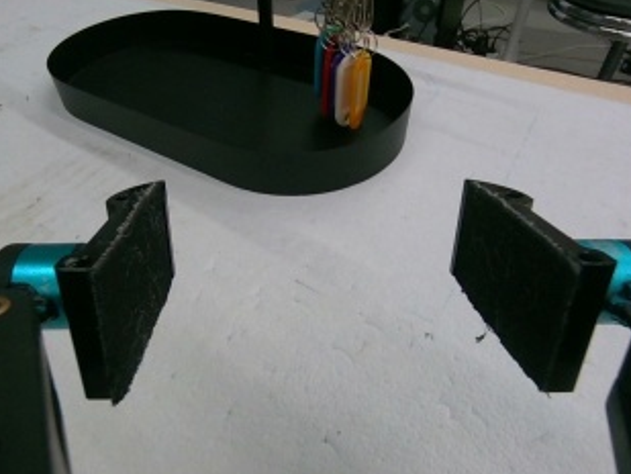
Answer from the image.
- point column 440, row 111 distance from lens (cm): 32.7
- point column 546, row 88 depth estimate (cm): 35.1
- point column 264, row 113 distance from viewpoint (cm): 32.3
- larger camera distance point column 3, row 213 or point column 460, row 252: point column 3, row 213
